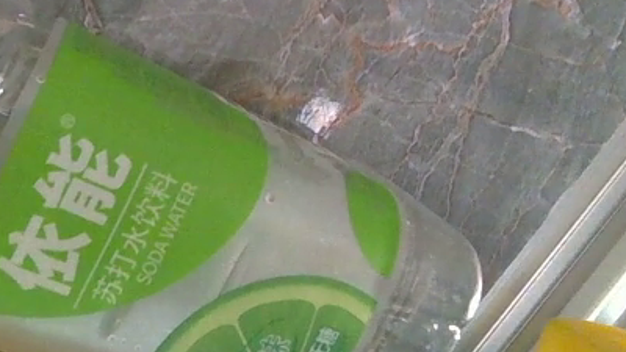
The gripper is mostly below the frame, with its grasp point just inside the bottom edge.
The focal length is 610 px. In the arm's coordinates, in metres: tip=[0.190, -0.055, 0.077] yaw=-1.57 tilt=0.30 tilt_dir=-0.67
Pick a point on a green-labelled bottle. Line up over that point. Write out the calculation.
Green-labelled bottle: pixel (177, 230)
Spot straight below the gripper: (218, 302)
Error right in the picture ~ -0.007 m
Error up in the picture ~ 0.014 m
Picture right, in the arm's axes = (cos(yaw), sin(yaw)) = (cos(-1.57), sin(-1.57)) = (0.001, -1.000)
Picture up, in the arm's axes = (-sin(yaw), cos(yaw)) = (1.000, 0.001)
Move = error right * picture right + error up * picture up = -0.007 * (0.001, -1.000) + 0.014 * (1.000, 0.001) = (0.014, 0.007) m
New position = tip + move = (0.190, -0.055) + (0.014, 0.007) = (0.204, -0.048) m
Length of the move = sqrt(0.014**2 + 0.007**2) = 0.016 m
Lined up before moving (within 0.02 m)? 0.016 < 0.02, so yes
